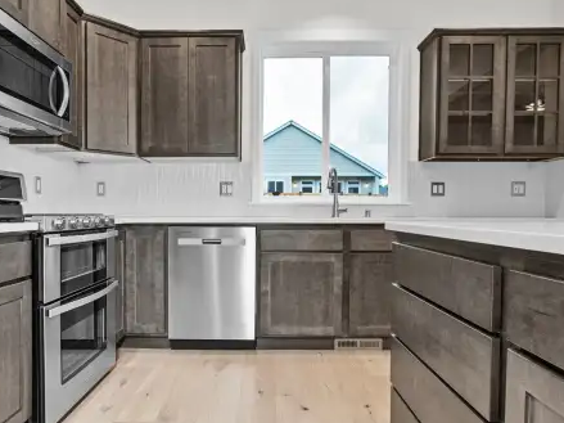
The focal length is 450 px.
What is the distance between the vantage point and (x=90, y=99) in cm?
299

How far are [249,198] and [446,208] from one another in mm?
1613

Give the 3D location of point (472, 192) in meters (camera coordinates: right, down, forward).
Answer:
(1.55, -0.16, 3.68)

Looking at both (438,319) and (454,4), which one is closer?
(438,319)

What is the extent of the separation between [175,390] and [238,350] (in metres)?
0.73

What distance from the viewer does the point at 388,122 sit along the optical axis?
3.80 meters

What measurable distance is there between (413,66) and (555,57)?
0.99 m

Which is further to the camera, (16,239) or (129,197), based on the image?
(129,197)

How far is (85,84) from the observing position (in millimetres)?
2957

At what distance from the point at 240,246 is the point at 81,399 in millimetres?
1300

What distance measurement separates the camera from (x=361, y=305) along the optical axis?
3.07m

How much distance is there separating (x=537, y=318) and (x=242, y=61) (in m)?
3.11

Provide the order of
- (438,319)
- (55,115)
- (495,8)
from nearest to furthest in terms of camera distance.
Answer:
1. (438,319)
2. (55,115)
3. (495,8)

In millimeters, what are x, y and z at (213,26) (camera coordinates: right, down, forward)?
(-555, -1502, 3613)

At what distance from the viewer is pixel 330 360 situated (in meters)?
2.90

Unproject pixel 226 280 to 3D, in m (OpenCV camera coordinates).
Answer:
(-0.38, 0.47, 3.03)

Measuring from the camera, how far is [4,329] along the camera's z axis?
1660 mm

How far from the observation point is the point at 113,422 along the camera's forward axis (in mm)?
2017

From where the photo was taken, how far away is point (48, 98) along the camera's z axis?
7.43 feet

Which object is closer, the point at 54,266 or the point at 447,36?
the point at 54,266

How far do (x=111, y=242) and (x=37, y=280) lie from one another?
79cm

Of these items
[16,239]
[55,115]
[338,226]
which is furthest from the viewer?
[338,226]

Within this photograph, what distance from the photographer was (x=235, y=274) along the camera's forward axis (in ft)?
9.91
